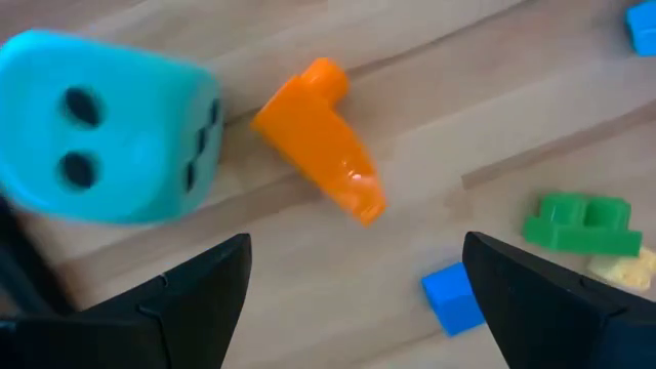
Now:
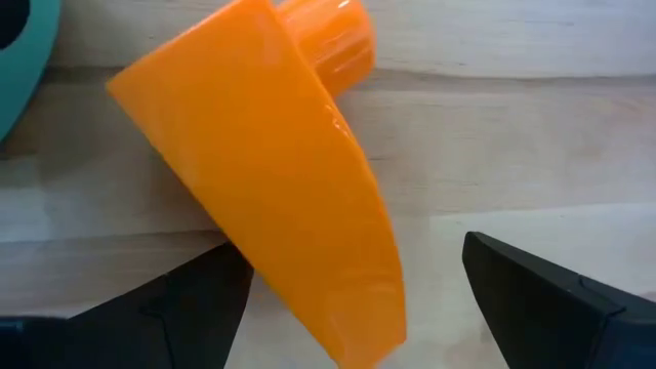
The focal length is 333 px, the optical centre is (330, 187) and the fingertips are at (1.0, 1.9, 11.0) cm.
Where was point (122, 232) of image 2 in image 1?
[266, 182]
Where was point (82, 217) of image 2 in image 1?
[251, 180]
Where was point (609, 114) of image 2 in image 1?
[503, 35]
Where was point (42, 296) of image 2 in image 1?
[244, 218]
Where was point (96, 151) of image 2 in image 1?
[251, 150]
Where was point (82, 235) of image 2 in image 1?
[253, 188]
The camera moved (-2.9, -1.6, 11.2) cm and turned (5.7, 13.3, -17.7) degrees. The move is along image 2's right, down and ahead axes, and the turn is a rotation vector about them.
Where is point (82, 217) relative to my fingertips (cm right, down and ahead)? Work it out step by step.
Match in image 1: (251, 180)
Lens distortion: small
With the camera's turn undone = (251, 180) rotated by (-5.7, -13.3, 17.7) degrees = (166, 175)
Shift in x = 166 - 82 = 84 px
Pixels from centre = 166 - 330 = -164 px
Depth = (focal length * move right - pixels from centre * move ahead) / shift = (333 * (-2.9) - (-164) * 11.2) / 84 = (-965.7 - (-1836.8)) / 84 = 871.1 / 84 = 10.4 cm
Right of the camera ~ -7.9 cm
Down from the camera ~ 1.0 cm
Offset = (right, down, depth) - fingertips = (-7.9, 1.0, 10.4) - (1.0, 1.9, 11.0) = (-8.9, -0.9, -0.6) cm
Would closing now pinch that exact spot? no
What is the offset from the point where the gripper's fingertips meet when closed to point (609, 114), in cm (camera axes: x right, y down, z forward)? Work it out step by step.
Match in image 1: (503, 35)
Lens distortion: small
With the camera's turn undone = (503, 35) rotated by (-5.7, -13.3, 17.7) degrees = (439, 126)
Shift in x = 439 - 609 = -170 px
Pixels from centre = 439 - 330 = 109 px
Depth = (focal length * move right - pixels from centre * move ahead) / shift = (333 * (-2.9) - 109 * 11.2) / (-170) = (-965.7 - 1220.8) / (-170) = -2186.5 / (-170) = 12.9 cm
Right of the camera = (x - centre x) * depth / focal length = (609 - 330) * 12.9 / 333 = 10.8 cm
Down from the camera = (y - centre y) * depth / focal length = (114 - 187) * 12.9 / 333 = -2.8 cm
Offset = (right, down, depth) - fingertips = (10.8, -2.8, 12.9) - (1.0, 1.9, 11.0) = (9.8, -4.7, 1.9) cm
Would closing now pinch that exact spot? no
